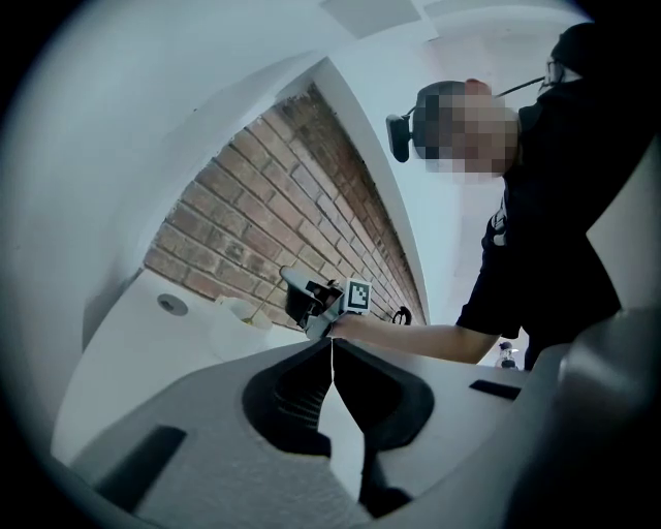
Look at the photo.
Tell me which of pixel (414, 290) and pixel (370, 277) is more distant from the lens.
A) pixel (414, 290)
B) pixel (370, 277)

A

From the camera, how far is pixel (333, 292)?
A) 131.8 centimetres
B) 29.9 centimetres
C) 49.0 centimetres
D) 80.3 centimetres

B

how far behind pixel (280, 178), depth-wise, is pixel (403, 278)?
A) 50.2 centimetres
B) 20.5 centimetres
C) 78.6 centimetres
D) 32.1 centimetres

C

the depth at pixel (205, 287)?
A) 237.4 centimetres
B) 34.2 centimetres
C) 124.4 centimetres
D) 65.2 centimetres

B

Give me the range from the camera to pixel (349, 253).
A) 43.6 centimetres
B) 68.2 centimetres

B

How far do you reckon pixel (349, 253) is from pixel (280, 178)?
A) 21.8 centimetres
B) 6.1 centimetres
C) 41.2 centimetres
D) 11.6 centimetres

C

